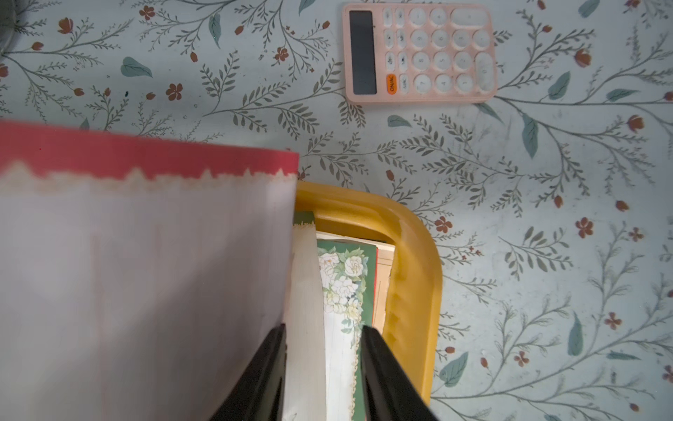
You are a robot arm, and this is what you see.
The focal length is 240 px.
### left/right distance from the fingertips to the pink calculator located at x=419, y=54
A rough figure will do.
For the pink calculator located at x=419, y=54: 8 centimeters right.

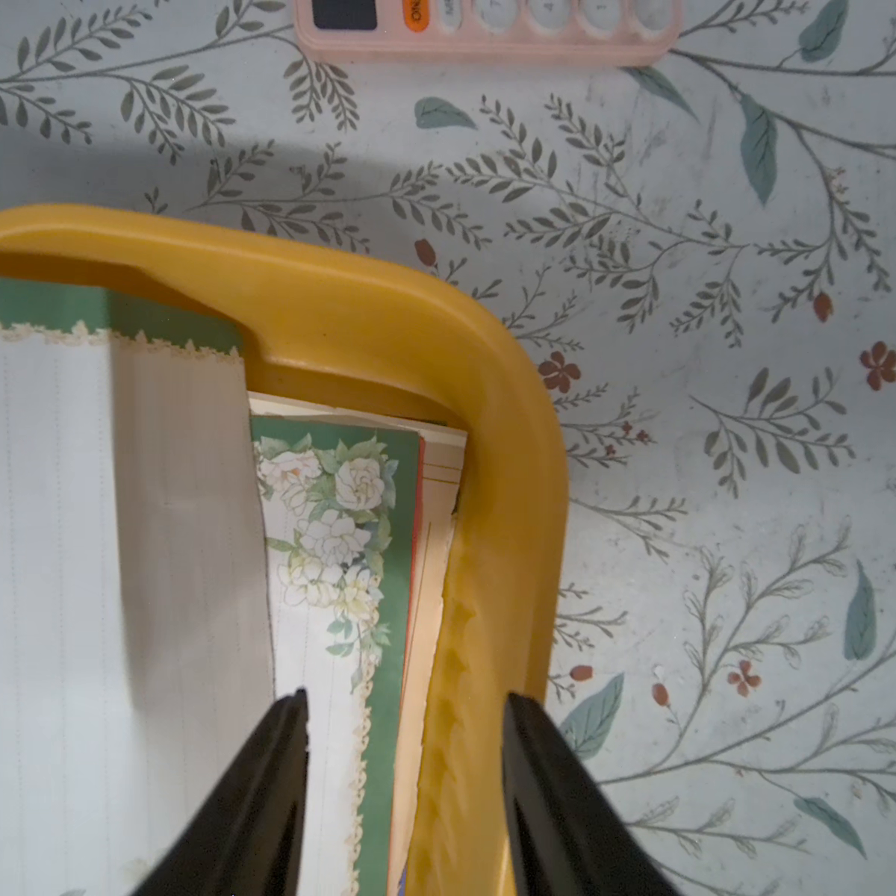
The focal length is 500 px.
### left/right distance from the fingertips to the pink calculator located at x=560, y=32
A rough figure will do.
For the pink calculator located at x=560, y=32: 5 centimeters right.

